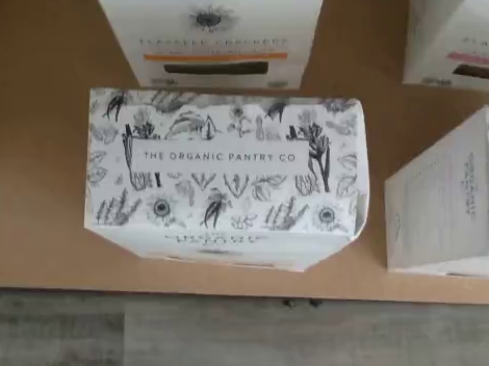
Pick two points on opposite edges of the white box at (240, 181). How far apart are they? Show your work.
Real size ≈ 12.2 cm
Edge pixels: (88, 174), (368, 187)
Size in the image = √((368 − 88)² + (187 − 174)²) = 280 px
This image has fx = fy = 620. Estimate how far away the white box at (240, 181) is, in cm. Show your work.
Distance from the camera = focal length × real size ÷ size in the image = 620 × 12.2 ÷ 280 = 27.0 cm
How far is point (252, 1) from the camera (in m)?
0.332
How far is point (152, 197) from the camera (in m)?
0.275
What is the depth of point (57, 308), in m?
0.534
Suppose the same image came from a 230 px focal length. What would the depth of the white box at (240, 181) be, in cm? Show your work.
Distance from the camera = focal length × real size ÷ size in the image = 230 × 12.2 ÷ 280 = 10.0 cm
